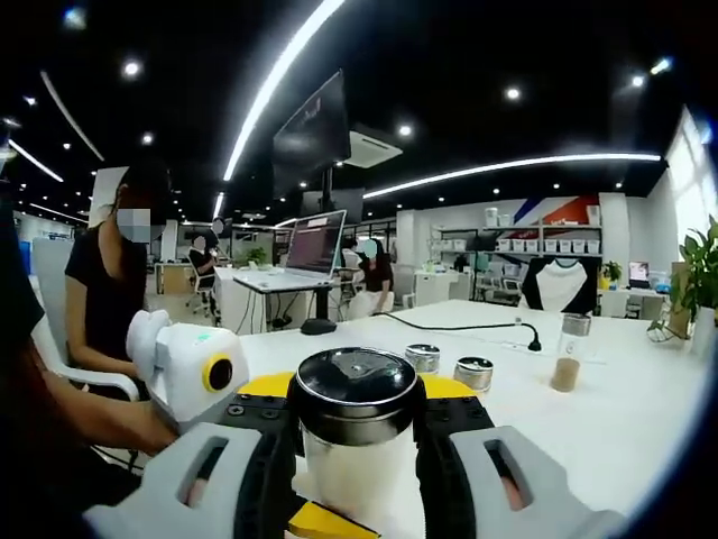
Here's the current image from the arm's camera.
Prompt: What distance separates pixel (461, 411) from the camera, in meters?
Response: The distance from the camera to pixel (461, 411) is 0.067 meters.

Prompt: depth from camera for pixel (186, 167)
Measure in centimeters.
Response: In this image, the depth of pixel (186, 167) is roughly 360.0 centimeters.

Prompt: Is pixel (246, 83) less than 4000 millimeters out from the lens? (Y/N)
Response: Y

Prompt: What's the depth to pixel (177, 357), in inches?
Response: The z-distance from the camera to pixel (177, 357) is 3.8 inches.

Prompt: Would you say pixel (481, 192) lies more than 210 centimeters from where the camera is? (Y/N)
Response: Y

